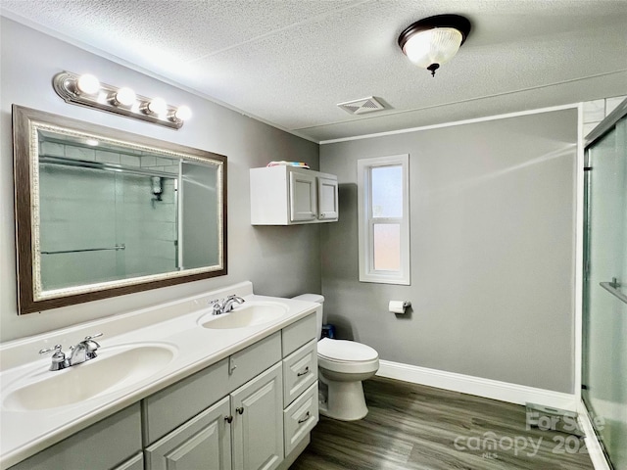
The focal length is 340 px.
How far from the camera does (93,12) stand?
1281mm

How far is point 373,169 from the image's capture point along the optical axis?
323cm

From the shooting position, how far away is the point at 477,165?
2715mm

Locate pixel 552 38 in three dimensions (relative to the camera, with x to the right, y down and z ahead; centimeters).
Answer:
(106, -87, 150)

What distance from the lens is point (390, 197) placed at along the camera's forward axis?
3.15 meters

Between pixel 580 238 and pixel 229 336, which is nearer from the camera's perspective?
pixel 229 336

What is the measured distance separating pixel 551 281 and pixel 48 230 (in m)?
3.07

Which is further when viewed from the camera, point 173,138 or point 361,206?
point 361,206

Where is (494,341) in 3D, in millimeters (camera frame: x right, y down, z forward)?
(1439, 846, 2697)

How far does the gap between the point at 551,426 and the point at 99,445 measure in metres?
2.72

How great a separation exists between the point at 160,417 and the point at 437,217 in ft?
8.04

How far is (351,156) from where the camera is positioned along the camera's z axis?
128 inches

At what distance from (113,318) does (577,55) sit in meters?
2.56

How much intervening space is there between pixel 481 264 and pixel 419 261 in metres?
0.48

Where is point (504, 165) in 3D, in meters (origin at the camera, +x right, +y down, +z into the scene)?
(1.47, -0.53, 2.62)

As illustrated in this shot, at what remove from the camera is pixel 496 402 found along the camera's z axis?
2639 millimetres

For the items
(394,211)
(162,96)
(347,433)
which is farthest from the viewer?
(394,211)

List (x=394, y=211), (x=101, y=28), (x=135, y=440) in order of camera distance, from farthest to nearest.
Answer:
(x=394, y=211)
(x=101, y=28)
(x=135, y=440)

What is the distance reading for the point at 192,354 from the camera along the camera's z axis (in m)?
1.37

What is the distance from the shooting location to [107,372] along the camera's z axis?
1389 millimetres

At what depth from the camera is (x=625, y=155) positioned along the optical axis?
1688 millimetres

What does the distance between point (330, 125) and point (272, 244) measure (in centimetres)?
110

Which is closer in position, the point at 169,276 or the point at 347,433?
the point at 169,276
